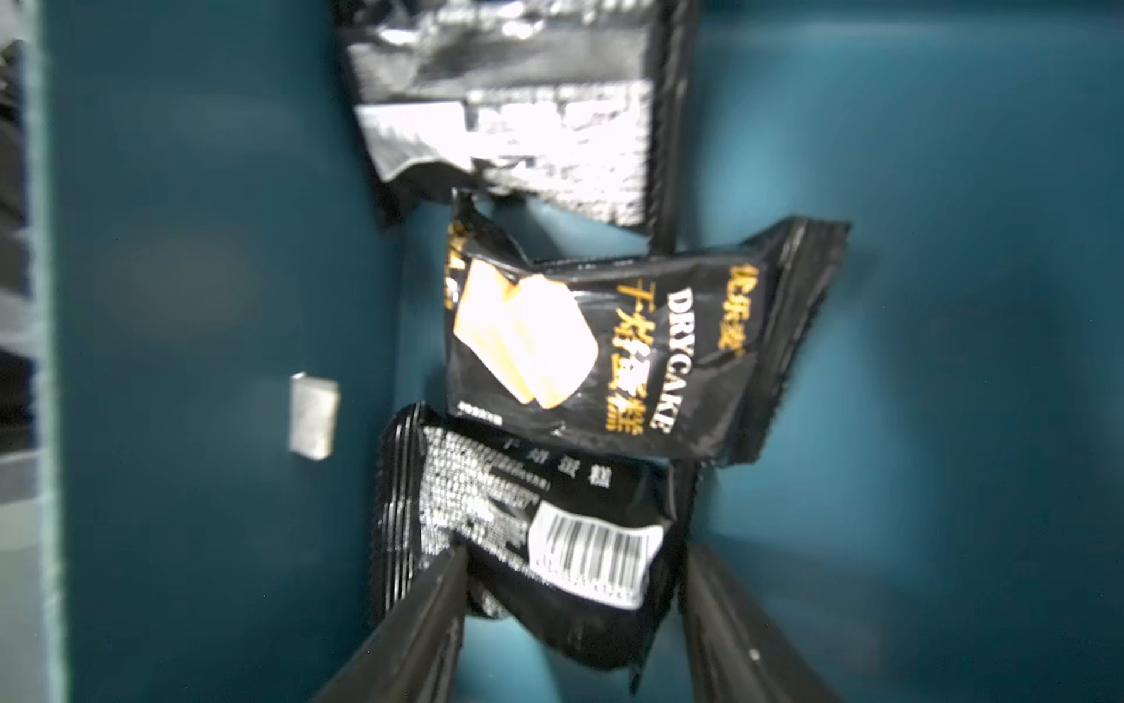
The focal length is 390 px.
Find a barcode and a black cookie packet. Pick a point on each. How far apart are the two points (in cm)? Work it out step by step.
Barcode: pixel (587, 555), depth ≈ 8.4 cm
Black cookie packet: pixel (634, 357), depth ≈ 8.2 cm
Gap across the image ≈ 4.1 cm
Depth gap = 8.4 - 8.2 = 0.2 cm
Distance = sqrt(gap across the image^2 + depth gap^2) = sqrt(4.1^2 + 0.2^2) = 4.1 cm
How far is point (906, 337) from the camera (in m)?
0.089
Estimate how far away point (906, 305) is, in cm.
8.8
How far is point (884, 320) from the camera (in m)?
0.089
